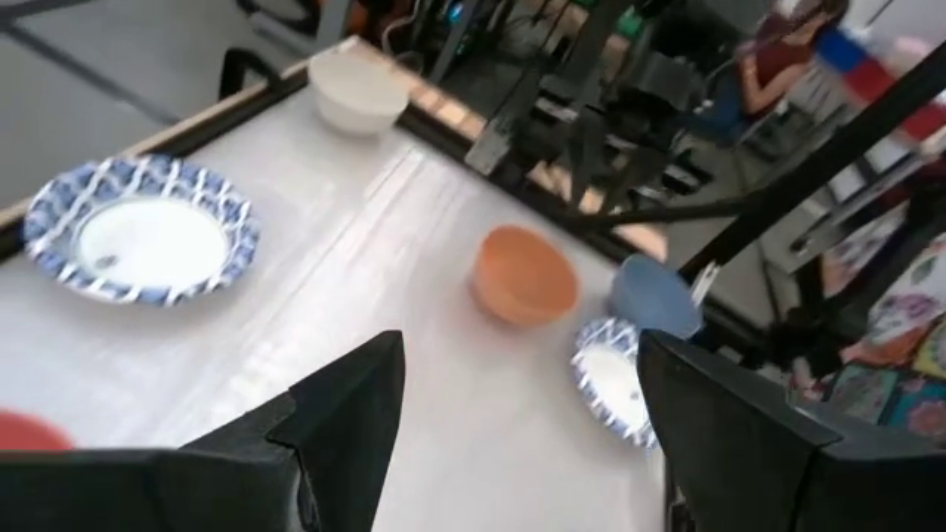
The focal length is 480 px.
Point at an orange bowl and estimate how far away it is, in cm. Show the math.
Position in the image: (523, 274)
Edge pixels: (479, 250), (569, 310)
Apparent size = sqrt((569 - 479)^2 + (310 - 250)^2) = 108 px
Physical size ≈ 14.8 cm
Depth = focal length * physical size / apparent size = 480 * 14.8 / 108 = 65.8 cm
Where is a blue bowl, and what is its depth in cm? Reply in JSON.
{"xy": [648, 300], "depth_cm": 79.6}
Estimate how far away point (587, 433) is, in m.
0.627
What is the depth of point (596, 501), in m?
0.566
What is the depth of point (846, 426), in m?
0.063
